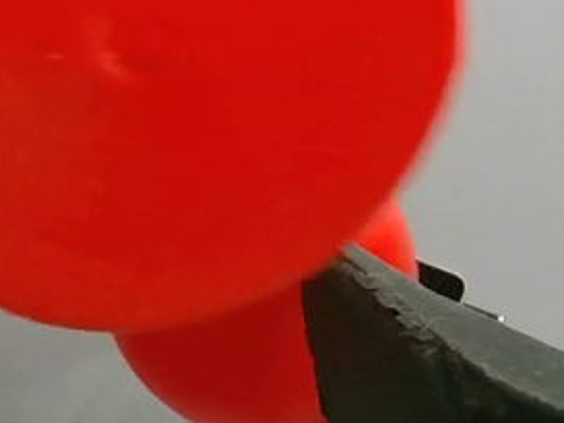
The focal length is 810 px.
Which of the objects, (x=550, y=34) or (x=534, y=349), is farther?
(x=550, y=34)

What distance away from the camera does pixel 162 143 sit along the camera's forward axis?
0.320ft

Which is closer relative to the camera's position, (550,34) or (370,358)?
(370,358)

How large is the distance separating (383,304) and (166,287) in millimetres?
31

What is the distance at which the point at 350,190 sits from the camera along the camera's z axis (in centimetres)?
9.6

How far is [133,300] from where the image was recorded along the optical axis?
9.5 cm

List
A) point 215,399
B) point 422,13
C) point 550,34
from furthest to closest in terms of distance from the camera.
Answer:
point 550,34 > point 215,399 > point 422,13

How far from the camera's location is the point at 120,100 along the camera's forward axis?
0.10 metres

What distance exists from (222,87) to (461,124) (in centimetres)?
55.9

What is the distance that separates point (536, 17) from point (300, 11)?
1.877 ft

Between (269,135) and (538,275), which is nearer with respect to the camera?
(269,135)

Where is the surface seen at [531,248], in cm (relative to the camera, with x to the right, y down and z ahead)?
(18.5, 2.6, 66.4)

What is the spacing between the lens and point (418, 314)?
0.353ft

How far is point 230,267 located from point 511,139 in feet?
1.90

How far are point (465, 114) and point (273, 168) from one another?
0.56m

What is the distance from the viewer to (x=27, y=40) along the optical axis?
0.10 metres

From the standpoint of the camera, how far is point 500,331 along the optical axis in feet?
0.34

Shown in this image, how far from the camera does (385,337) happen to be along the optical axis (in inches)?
4.28

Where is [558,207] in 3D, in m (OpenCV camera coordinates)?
(0.203, -0.005, 0.660)

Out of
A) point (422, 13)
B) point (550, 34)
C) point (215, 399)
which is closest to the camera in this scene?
point (422, 13)

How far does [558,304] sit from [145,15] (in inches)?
24.66

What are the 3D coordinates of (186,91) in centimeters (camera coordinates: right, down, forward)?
(-1.2, -1.5, 9.8)

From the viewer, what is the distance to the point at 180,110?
9.8 cm
